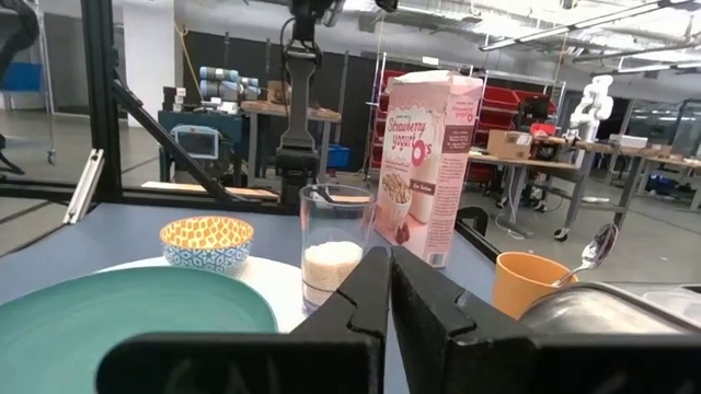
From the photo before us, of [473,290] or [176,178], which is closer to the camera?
[473,290]

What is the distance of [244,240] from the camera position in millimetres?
452

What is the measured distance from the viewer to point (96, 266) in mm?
456

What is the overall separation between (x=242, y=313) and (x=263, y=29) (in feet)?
16.058

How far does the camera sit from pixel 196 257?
0.416m

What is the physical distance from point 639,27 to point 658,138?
59.28 inches

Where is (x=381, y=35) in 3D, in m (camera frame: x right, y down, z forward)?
(0.412, -2.298, 4.962)

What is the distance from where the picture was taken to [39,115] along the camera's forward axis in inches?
177.14

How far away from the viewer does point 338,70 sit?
13.738 feet

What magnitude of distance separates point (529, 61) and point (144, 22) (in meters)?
5.289

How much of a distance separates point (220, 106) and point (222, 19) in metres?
2.607

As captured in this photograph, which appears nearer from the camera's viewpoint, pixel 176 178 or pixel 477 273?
pixel 477 273

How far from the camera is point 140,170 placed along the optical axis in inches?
137.94

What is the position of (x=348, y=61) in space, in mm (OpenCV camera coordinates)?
(-41, -1618, 4169)

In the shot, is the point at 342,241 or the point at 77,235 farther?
the point at 77,235

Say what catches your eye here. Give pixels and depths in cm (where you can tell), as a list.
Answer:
- glass (332,251)
- spoon (597,252): 35.1 cm

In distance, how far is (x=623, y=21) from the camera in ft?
14.278

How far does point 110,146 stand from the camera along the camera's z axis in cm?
65.8
